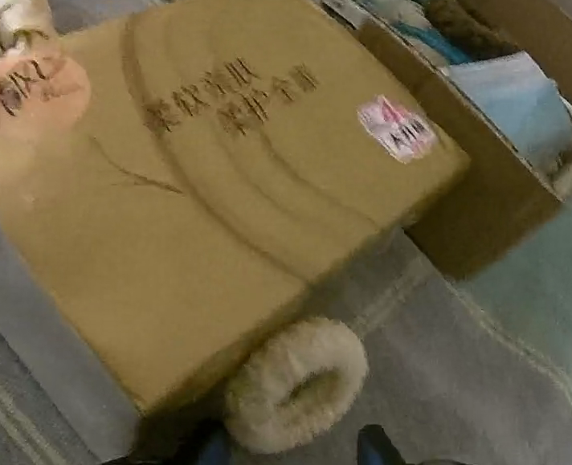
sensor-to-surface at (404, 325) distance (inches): 8.2
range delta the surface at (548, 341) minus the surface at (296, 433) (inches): 2.8
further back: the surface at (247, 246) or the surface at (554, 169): surface at (554, 169)
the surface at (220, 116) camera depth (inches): 5.9
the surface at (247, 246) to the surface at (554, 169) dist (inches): 7.1
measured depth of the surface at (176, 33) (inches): 6.4
